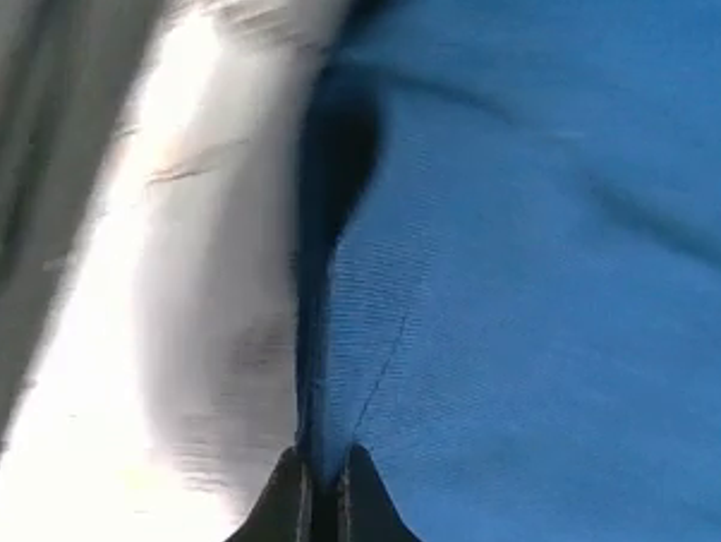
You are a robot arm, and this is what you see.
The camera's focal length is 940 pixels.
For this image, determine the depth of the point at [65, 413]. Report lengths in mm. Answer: About 170 millimetres from the camera.
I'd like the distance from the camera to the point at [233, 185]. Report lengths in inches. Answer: The camera is 6.5 inches from the point at [233, 185].
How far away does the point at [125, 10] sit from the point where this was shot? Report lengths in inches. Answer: It's roughly 6.1 inches from the lens.
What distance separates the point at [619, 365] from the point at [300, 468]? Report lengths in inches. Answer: 3.3 inches
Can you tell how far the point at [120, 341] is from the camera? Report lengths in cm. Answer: Estimated at 16.9 centimetres.
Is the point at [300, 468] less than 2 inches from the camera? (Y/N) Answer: N
